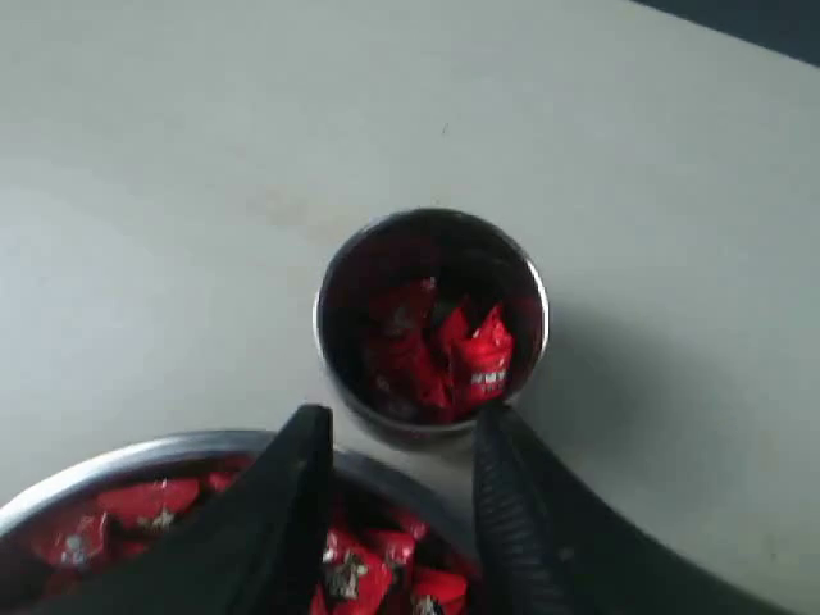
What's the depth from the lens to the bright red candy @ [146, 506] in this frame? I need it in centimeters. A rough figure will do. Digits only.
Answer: 21
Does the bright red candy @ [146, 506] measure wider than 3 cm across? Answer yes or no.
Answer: No
